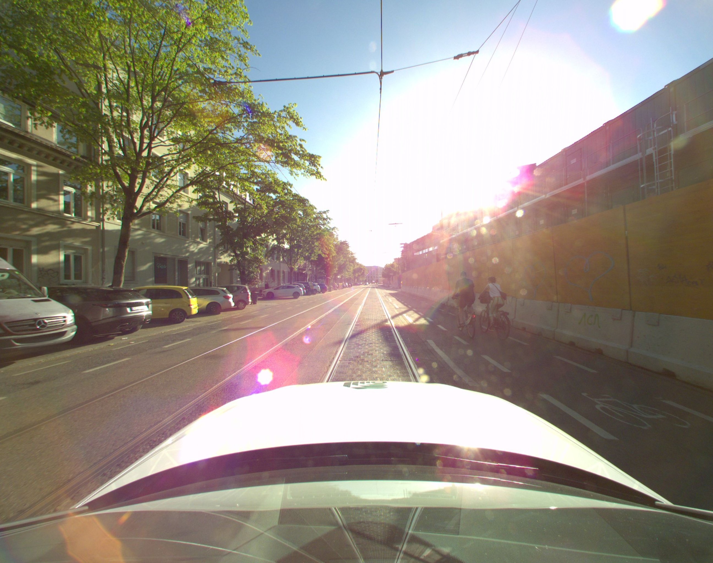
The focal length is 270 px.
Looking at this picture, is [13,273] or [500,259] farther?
[500,259]

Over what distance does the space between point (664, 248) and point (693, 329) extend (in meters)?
1.32

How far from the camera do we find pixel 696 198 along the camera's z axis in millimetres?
3991

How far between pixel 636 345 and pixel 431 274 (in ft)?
57.7

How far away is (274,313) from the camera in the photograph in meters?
14.7

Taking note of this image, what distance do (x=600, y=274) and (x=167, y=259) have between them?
23604mm

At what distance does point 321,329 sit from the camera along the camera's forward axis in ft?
28.8

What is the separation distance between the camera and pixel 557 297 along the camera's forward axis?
7.20 meters

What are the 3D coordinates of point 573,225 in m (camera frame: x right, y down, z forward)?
(5.12, -1.30, 6.44)

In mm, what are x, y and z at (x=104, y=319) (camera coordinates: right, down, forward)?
(-7417, 1135, 7689)

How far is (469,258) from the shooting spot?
1328 cm

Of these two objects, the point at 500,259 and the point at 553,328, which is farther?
the point at 500,259

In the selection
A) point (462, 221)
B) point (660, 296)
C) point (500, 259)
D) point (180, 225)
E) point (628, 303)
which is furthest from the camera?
point (462, 221)

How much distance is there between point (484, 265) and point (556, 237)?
180 inches

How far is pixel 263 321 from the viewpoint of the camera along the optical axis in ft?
37.0

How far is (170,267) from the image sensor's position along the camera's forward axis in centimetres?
1937

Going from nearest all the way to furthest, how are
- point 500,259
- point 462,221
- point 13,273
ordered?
1. point 13,273
2. point 500,259
3. point 462,221

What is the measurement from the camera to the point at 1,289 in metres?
5.98

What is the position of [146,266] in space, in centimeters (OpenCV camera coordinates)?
(-1362, -81, 1690)

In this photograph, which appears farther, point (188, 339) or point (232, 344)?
point (188, 339)

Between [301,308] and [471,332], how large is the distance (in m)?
11.3

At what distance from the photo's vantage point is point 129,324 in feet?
27.3

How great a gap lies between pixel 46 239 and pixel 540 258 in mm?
19509
